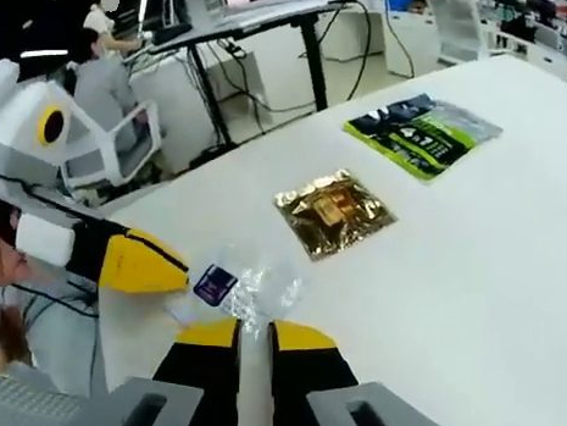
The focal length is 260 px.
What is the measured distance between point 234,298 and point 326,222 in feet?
0.247

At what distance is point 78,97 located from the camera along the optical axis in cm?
76.8

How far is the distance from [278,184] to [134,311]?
144 mm

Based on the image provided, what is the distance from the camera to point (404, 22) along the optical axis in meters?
1.774

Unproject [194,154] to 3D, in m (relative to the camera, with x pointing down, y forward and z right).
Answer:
(-0.365, 1.512, -0.551)

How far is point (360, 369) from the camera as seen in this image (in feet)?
0.330

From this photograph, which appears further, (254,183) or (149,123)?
(149,123)

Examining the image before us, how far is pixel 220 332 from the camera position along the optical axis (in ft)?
0.316

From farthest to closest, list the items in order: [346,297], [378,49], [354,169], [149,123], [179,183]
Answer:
[378,49] → [149,123] → [179,183] → [354,169] → [346,297]

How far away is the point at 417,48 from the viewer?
6.046 feet

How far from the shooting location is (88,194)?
99.1 centimetres

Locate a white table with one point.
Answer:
(485,264)

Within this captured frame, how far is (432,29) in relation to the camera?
1.556 meters

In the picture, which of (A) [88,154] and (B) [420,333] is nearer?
(B) [420,333]

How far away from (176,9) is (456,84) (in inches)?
43.29

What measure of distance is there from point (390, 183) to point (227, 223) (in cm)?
12.5

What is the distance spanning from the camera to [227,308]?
0.137 m

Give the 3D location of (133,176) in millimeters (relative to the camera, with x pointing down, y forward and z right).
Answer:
(-157, 981, -650)
